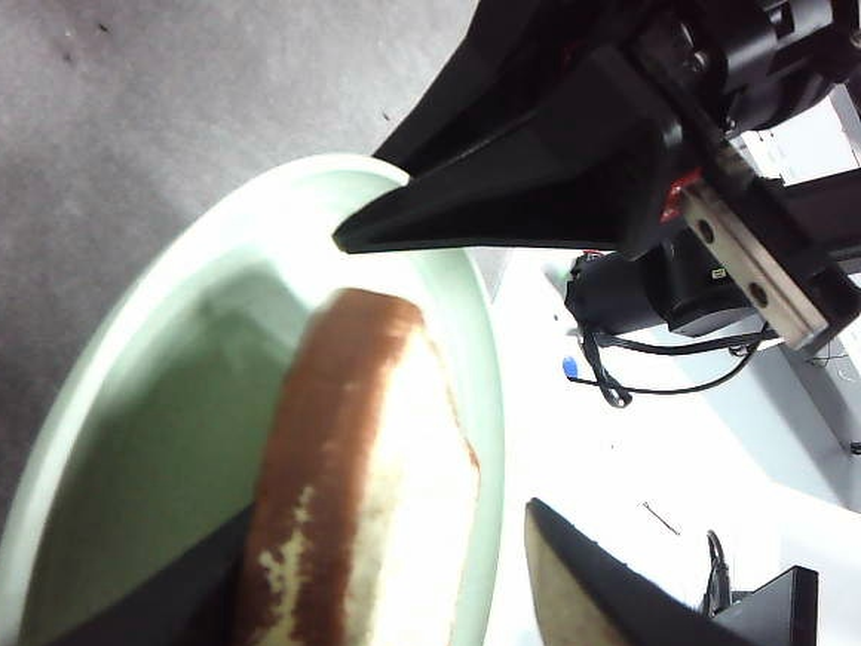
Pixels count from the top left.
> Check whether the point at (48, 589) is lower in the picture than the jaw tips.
Yes.
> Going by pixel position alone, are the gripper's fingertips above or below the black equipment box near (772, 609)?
Above.
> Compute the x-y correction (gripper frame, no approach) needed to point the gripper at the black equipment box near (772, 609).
Right by 0.198 metres, down by 0.180 metres.
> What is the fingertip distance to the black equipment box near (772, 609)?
0.325 metres.
